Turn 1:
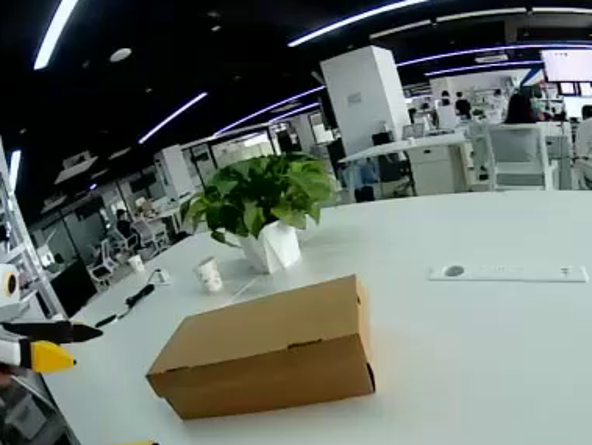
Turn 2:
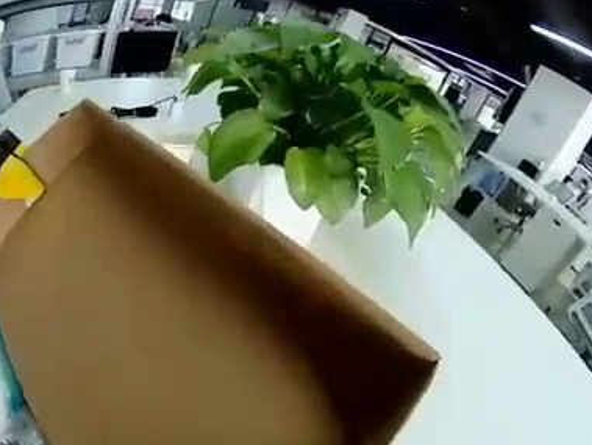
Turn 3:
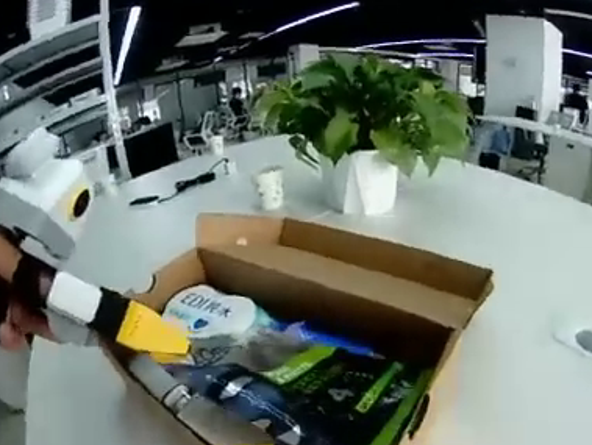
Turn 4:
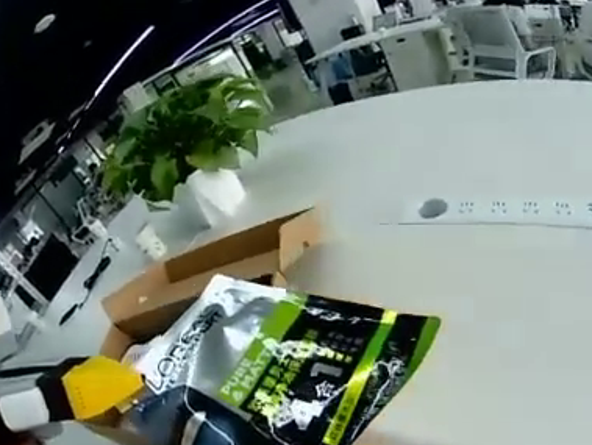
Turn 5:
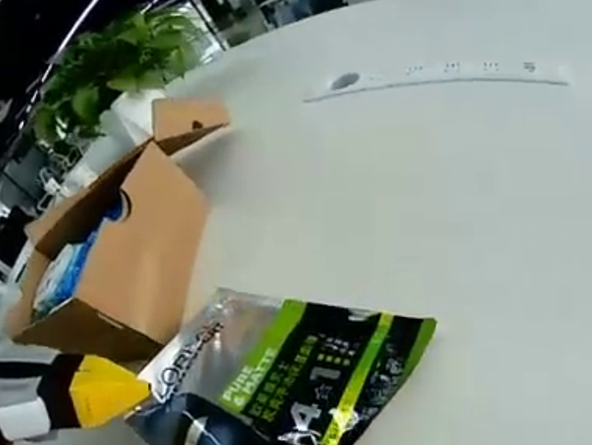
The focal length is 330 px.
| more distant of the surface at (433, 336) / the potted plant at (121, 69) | the potted plant at (121, 69) |
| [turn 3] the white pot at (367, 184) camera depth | 578 millimetres |
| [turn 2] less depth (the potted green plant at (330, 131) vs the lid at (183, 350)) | the lid |
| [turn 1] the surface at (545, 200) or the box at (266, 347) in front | the box at (266, 347) |
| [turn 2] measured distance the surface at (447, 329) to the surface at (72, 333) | 448 millimetres |
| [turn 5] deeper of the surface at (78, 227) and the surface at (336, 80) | the surface at (336, 80) |
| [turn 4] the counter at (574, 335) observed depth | 188 millimetres |
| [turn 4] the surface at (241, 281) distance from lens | 207 millimetres |
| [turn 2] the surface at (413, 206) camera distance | 329 millimetres |
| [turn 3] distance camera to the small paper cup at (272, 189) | 673 millimetres |
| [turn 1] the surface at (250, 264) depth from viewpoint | 888 millimetres |
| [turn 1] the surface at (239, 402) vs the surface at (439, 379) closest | the surface at (439, 379) |
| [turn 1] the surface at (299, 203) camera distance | 820 millimetres |
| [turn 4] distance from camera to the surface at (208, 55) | 5797 millimetres |
